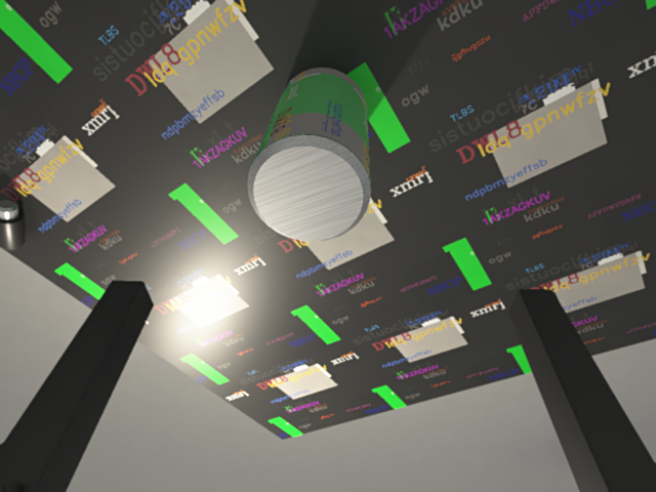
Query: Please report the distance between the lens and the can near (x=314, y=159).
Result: 7.7 inches
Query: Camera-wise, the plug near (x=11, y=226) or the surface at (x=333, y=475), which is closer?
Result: The plug near (x=11, y=226)
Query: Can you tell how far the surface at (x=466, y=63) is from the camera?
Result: 10.9 inches
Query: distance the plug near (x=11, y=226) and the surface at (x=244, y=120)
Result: 9.8 inches
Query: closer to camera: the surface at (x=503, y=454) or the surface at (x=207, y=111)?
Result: The surface at (x=207, y=111)
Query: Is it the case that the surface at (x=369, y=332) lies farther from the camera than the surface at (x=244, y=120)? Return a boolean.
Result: True
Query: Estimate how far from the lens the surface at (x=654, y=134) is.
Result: 11.9 inches
